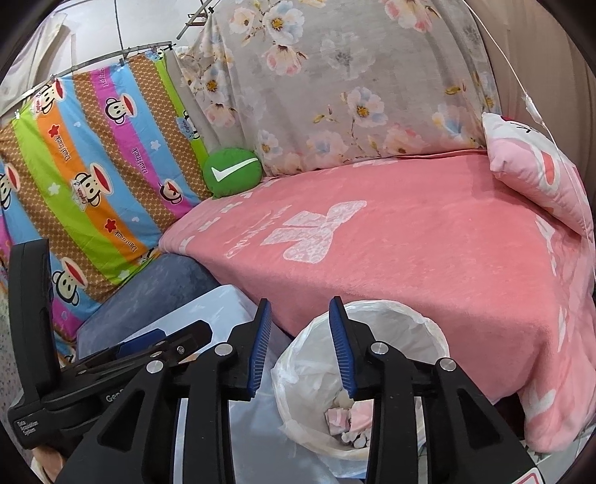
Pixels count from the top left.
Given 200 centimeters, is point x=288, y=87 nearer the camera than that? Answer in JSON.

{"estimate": true}

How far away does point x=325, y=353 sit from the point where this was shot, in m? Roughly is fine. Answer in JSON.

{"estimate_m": 0.39}

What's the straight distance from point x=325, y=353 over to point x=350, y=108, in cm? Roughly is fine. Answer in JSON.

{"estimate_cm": 86}

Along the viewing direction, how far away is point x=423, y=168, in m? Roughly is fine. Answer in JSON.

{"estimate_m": 0.67}

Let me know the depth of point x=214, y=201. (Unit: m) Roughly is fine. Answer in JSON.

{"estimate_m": 1.25}

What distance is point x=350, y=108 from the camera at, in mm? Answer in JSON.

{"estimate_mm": 777}

